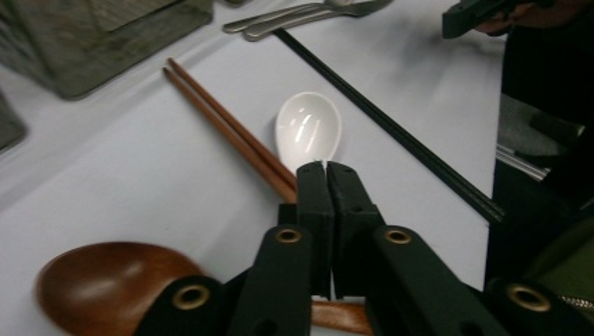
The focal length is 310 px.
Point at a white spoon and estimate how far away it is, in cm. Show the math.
Position in the image: (308, 129)
Edge pixels: (275, 142), (339, 116)
Apparent span = sqrt((339 - 275)^2 + (142 - 116)^2) = 69 px
Physical span ≈ 4.7 cm
Distance from the camera = focal length * physical span / apparent span = 310 * 4.7 / 69 = 21.1 cm
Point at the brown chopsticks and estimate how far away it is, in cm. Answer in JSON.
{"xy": [224, 129], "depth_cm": 19.2}
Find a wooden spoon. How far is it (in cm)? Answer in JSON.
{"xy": [105, 279], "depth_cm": 12.5}
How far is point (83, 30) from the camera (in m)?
0.173
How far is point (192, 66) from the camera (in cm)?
23.3
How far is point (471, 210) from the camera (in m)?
0.200
